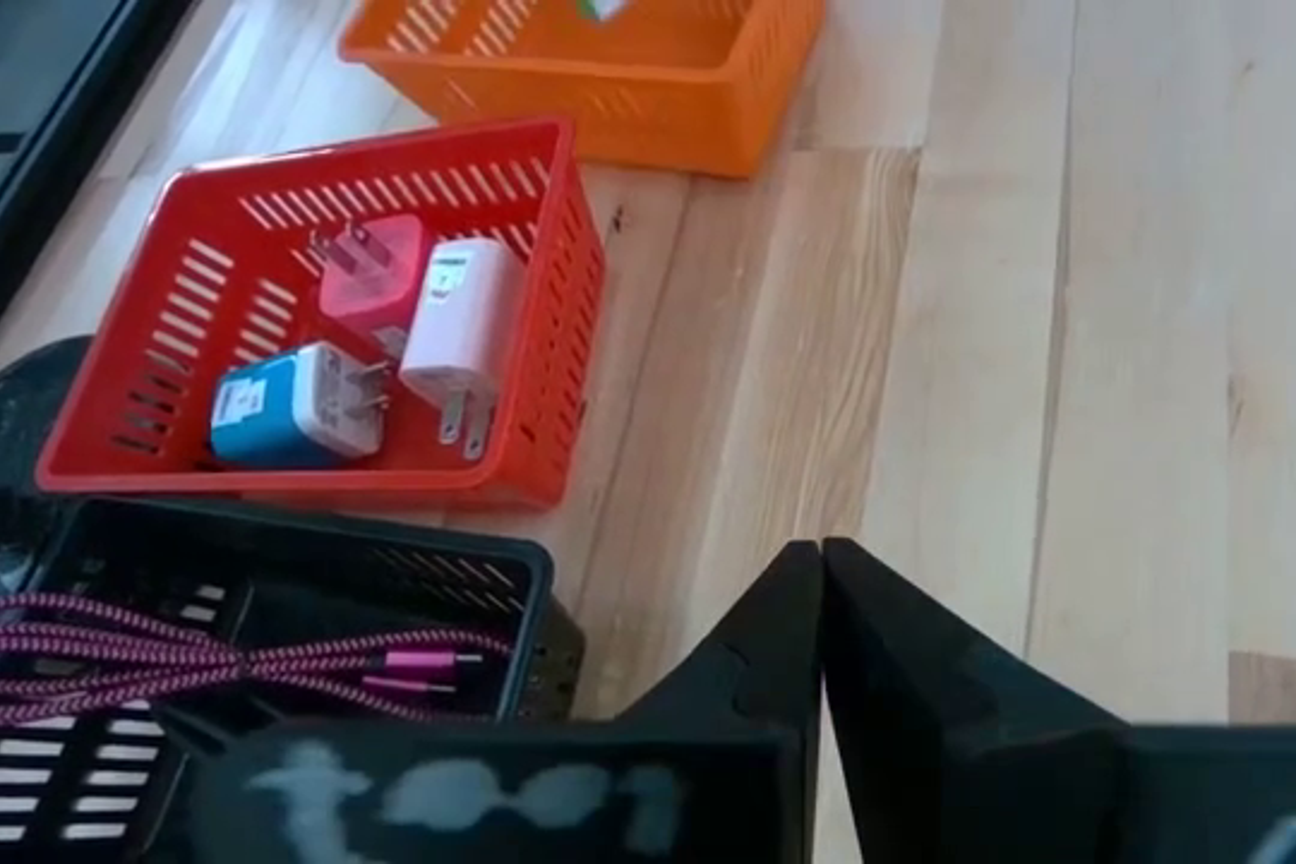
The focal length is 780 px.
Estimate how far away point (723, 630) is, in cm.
7.6
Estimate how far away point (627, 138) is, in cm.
26.3
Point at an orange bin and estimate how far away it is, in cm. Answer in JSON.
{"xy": [670, 80], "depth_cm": 22.7}
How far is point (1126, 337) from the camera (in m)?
0.209
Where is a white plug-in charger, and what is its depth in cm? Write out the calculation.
Pixel: (474, 277)
Edge pixels: (442, 410), (487, 240)
Size in the image = sqrt((487 - 442)^2 + (410 - 240)^2) = 176 px
Physical size ≈ 5.1 cm
Distance from the camera = focal length * physical size / size in the image = 780 * 5.1 / 176 = 22.6 cm
